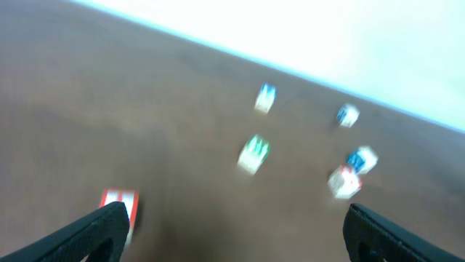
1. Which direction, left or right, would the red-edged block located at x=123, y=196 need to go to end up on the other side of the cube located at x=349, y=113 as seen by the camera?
right
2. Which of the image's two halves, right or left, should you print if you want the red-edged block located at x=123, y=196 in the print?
left
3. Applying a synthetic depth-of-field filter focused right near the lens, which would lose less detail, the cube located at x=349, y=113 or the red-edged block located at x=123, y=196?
the red-edged block
